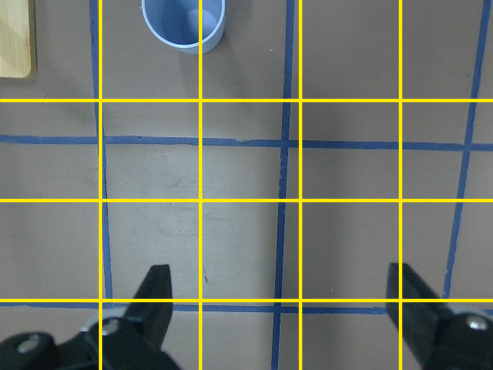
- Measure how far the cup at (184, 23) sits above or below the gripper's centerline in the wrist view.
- 17.2 cm up
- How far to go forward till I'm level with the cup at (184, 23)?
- 31.9 cm
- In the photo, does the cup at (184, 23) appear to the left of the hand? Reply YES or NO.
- YES
